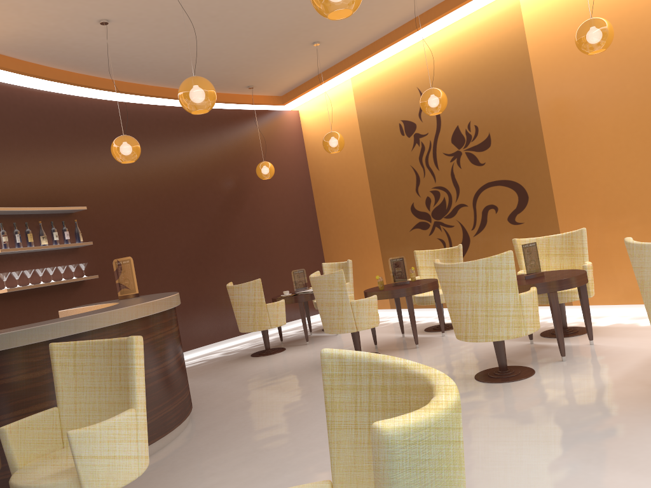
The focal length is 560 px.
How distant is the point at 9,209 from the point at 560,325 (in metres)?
5.64

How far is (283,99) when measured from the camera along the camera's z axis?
9857 millimetres

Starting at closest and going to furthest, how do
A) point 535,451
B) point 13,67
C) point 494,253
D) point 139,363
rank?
point 139,363, point 535,451, point 13,67, point 494,253

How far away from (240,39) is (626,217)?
4.93 meters

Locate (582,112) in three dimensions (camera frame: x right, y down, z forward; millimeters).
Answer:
(2828, -1444, 6199)

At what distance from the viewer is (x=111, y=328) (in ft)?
12.9

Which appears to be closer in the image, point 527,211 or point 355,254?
point 527,211

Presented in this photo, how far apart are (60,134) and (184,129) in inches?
79.2

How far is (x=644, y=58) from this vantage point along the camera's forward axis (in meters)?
5.64

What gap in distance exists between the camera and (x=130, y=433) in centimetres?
265

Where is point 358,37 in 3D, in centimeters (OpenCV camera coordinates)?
(45, -281, 768)

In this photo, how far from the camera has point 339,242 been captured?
9856 millimetres

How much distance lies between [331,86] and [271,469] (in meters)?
7.16

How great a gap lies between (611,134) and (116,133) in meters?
6.26

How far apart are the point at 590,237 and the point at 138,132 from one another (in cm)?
616

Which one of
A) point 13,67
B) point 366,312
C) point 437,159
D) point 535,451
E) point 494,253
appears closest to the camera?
point 535,451

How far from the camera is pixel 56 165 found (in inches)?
277

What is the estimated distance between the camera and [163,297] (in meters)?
4.48

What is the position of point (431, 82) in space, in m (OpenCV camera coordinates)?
(1.46, -2.23, 7.80)

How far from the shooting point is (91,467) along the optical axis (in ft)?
8.19

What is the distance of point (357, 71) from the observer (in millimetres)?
8787

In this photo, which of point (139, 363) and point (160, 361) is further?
point (160, 361)

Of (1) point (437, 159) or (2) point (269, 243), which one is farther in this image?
(2) point (269, 243)
